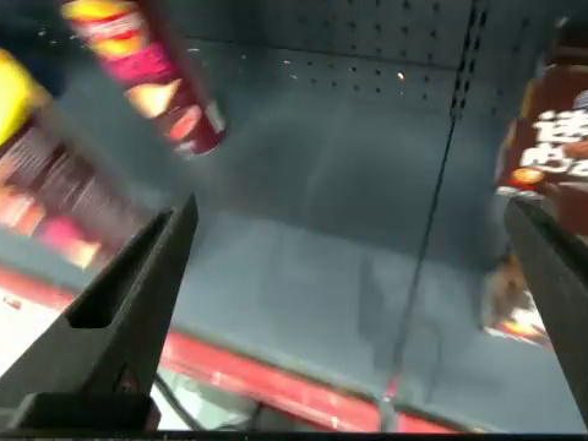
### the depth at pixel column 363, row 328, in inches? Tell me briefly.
About 13 inches.

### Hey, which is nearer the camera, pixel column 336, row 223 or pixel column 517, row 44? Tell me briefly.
Should be pixel column 517, row 44.

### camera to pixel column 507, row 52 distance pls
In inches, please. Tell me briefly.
12 inches from the camera.

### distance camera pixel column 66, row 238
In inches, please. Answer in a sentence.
It's roughly 11 inches from the lens.

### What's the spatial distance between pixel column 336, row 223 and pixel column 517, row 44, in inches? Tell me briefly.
Roughly 8 inches in a straight line.

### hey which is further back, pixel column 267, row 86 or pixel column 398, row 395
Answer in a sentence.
The farther one is pixel column 267, row 86.

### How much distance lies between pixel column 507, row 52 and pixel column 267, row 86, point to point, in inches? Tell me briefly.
10 inches or so.

